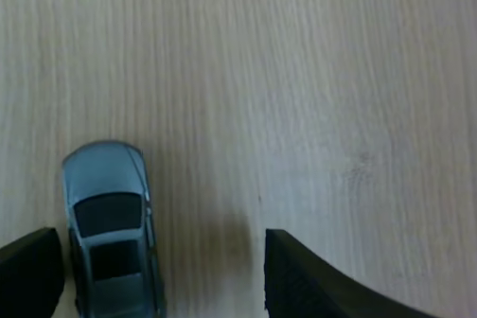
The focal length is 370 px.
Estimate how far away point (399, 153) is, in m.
0.15
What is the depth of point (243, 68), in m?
0.14
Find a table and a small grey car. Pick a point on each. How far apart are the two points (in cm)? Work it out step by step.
Table: at (296, 56), depth ≈ 14.4 cm
Small grey car: at (113, 263), depth ≈ 10.6 cm
Difference in the image plane ≈ 9.3 cm
Depth difference = 14.4 - 10.6 = 3.8 cm
Total distance = sqrt(difference in the image plane^2 + depth difference^2) = sqrt(9.3^2 + 3.8^2) = 10.0 cm
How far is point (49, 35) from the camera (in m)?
0.13
